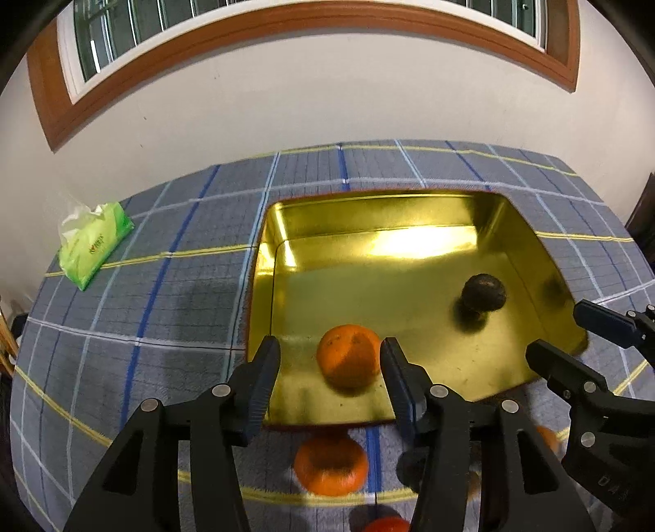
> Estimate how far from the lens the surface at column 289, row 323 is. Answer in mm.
191 millimetres
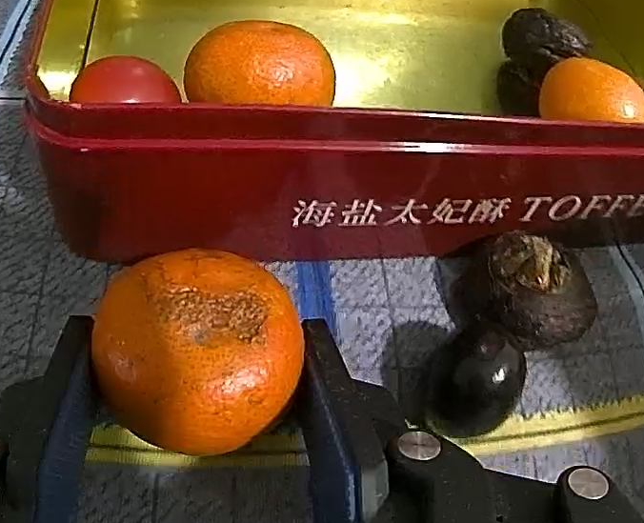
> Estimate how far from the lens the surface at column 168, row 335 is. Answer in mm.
97 millimetres
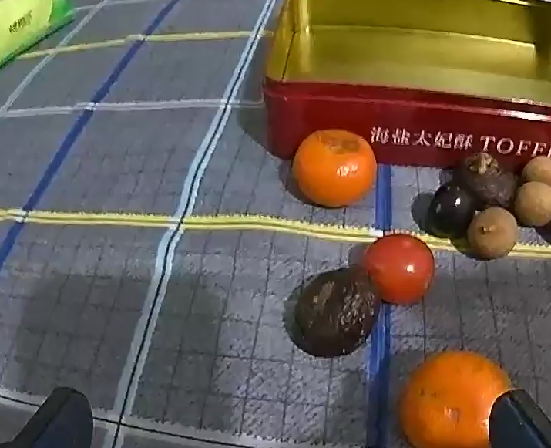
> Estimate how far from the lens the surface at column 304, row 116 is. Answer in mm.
244 millimetres
